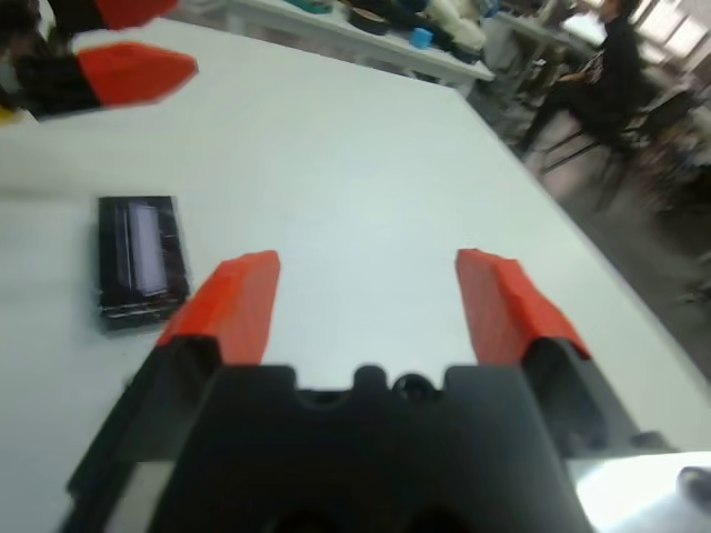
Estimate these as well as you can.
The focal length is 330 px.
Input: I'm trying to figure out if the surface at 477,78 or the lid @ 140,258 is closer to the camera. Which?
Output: The lid @ 140,258
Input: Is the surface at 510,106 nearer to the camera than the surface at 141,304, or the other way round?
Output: The surface at 141,304
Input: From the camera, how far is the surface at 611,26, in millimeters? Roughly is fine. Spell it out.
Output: Two thousand sixty-four millimetres
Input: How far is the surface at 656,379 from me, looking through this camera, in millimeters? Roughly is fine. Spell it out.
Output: Three hundred eighty-three millimetres
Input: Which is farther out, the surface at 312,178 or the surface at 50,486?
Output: The surface at 312,178
